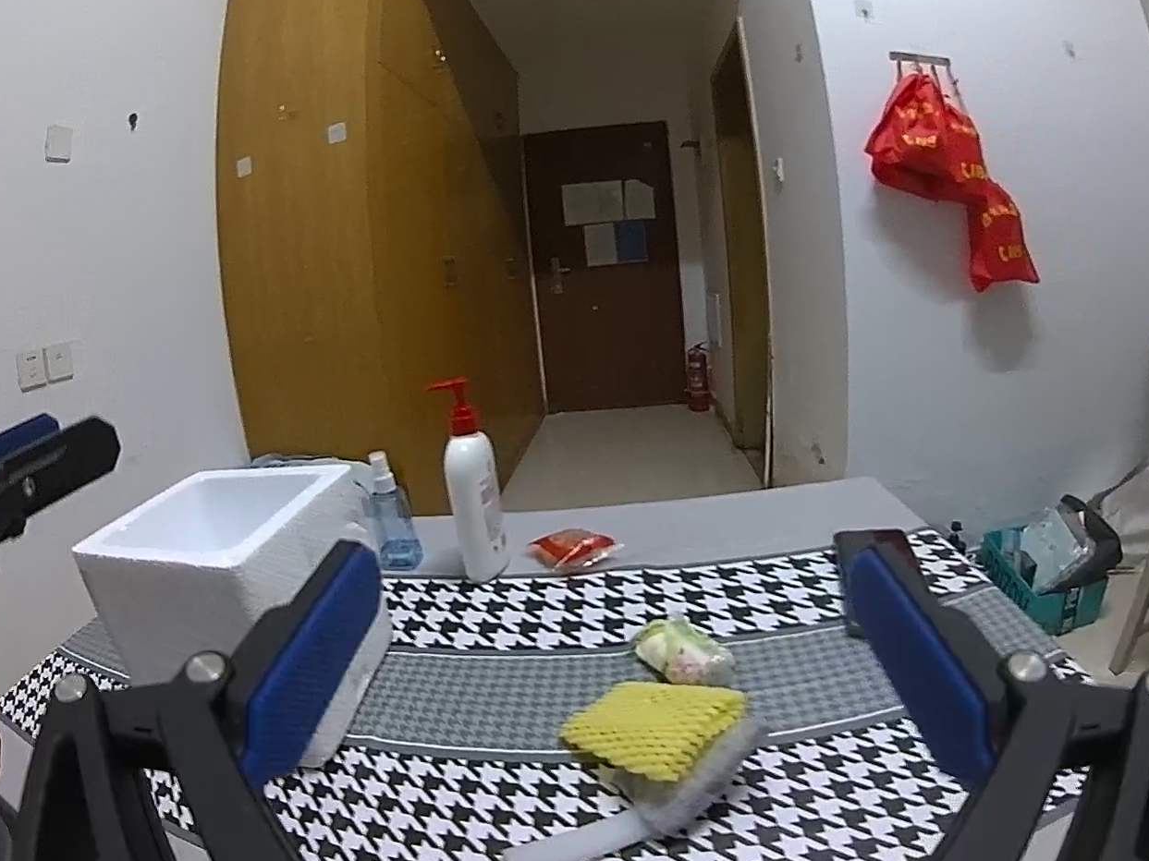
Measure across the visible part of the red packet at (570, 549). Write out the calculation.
Physical size ≈ 8.2 cm
Edge pixels: (535, 559), (612, 538)
Size in pixels = √((612 - 535)² + (559 - 538)²) = 80 px
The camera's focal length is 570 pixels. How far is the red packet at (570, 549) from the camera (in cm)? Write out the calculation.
Depth = focal length · physical size / size in pixels = 570 · 8.2 / 80 = 58.4 cm
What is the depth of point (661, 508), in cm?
67.1
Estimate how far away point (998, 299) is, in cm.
133.8
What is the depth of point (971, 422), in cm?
141.0
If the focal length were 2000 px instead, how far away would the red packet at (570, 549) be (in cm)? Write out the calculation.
Depth = focal length · physical size / size in pixels = 2000 · 8.2 / 80 = 205.0 cm
